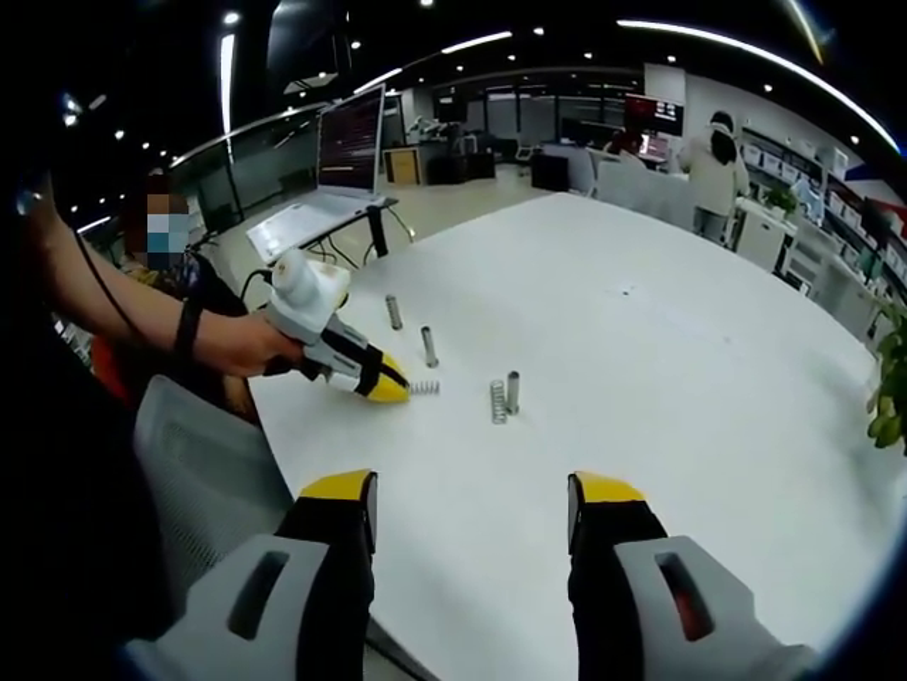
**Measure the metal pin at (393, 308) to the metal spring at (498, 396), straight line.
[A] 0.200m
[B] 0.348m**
[A]

